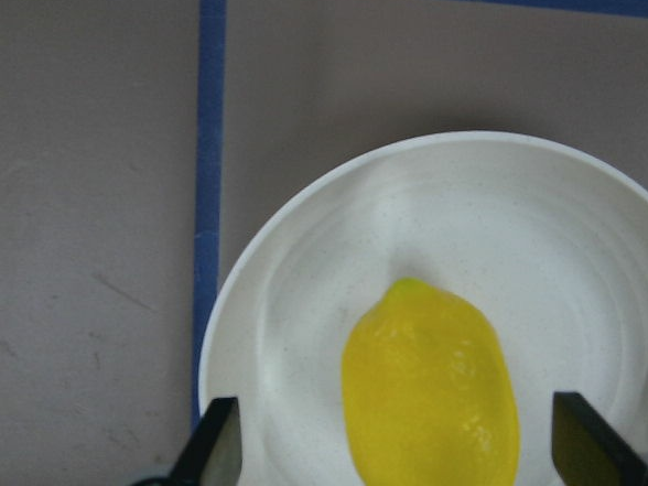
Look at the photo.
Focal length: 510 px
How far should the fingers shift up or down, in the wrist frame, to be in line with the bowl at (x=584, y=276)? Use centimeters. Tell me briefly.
Approximately 3.1 centimeters up.
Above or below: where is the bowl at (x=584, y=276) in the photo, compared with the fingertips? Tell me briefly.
In the photo, the bowl at (x=584, y=276) is above the fingertips.
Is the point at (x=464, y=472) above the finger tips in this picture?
No.
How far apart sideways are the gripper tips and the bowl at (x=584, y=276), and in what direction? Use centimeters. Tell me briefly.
Best guess: 7.9 centimeters right.
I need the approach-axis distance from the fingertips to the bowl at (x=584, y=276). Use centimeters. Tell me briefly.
Looks like 4.8 centimeters.
